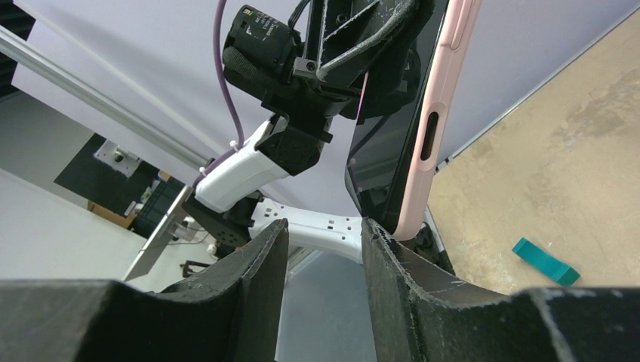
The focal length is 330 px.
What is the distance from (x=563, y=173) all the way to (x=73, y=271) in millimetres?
2831

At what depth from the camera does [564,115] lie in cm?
53.6

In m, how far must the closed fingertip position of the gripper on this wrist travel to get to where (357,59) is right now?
0.097

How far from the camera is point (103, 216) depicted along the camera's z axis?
271.5 centimetres

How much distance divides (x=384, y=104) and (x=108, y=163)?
1145 mm

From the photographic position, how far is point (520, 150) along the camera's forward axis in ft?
1.874

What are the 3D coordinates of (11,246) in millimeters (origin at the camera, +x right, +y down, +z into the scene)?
(-2058, 397, 2120)

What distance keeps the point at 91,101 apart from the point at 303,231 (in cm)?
52.9

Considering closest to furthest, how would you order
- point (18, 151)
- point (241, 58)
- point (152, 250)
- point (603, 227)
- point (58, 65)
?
point (241, 58), point (603, 227), point (58, 65), point (152, 250), point (18, 151)

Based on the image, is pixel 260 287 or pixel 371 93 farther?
pixel 371 93

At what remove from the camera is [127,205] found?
42.17 inches

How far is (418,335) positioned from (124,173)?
1.215 m

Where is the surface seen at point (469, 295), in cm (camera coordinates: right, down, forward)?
(3.0, 2.3, 6.7)

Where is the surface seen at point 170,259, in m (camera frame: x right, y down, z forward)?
(-1.325, 0.628, 2.782)

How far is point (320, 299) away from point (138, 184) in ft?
2.423

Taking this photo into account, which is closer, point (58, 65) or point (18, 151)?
point (58, 65)

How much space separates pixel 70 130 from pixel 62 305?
3631mm

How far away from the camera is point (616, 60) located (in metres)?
0.515

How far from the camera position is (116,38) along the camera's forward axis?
2.339 ft

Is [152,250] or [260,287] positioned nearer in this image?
[260,287]

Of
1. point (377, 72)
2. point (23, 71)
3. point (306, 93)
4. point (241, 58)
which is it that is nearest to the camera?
point (377, 72)

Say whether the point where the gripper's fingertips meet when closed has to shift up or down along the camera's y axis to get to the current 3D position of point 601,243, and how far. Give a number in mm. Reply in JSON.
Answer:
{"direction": "down", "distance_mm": 45}

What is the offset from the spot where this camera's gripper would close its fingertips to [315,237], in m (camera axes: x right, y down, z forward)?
(-0.014, 0.053, 0.358)

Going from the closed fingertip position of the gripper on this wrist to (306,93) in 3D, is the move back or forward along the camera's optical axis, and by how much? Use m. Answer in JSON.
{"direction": "forward", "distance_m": 0.154}

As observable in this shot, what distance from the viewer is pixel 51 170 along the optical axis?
8.462 ft

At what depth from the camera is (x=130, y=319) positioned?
0.123 feet

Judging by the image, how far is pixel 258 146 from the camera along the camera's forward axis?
0.362m
